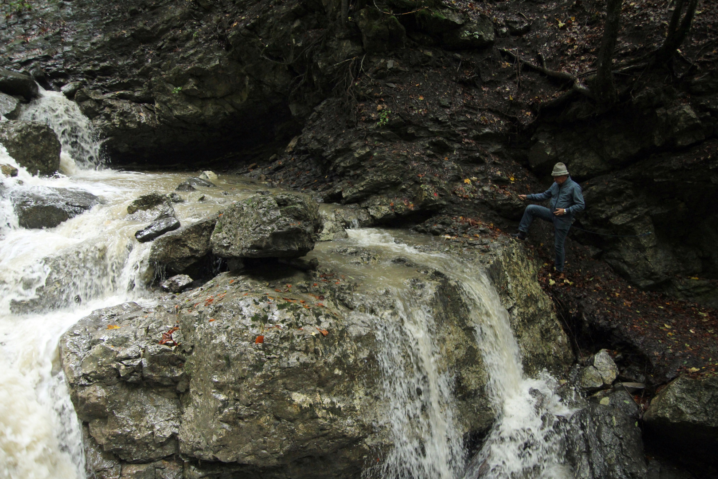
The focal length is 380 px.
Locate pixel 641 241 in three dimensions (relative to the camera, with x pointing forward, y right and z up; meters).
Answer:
(7.98, 5.93, -0.04)

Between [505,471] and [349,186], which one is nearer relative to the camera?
[505,471]

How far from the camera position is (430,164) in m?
8.83

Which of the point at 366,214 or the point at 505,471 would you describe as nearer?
the point at 505,471

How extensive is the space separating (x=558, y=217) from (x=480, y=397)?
3721 millimetres

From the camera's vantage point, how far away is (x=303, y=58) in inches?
430

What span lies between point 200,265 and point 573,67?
30.3 ft

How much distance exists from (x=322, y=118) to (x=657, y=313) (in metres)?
8.93

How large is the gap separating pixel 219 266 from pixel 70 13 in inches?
475

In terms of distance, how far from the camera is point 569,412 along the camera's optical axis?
5625 mm

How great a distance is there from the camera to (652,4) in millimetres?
8312

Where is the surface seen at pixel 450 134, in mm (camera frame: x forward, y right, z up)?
(9188, 2202, 2534)

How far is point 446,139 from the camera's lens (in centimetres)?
917

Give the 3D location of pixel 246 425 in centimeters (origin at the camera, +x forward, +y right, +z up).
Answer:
(394, -117, -193)

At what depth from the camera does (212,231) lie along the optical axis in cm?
620

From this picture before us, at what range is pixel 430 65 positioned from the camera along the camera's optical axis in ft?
32.8

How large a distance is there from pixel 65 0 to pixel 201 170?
7.21 meters

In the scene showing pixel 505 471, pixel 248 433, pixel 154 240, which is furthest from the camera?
pixel 154 240

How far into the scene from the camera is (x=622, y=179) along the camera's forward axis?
8.00 metres

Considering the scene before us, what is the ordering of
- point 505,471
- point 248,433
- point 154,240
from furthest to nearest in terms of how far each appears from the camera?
point 154,240
point 505,471
point 248,433

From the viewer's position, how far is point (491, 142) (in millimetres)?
9211

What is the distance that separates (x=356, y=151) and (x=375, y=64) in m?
2.47

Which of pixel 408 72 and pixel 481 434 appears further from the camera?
pixel 408 72
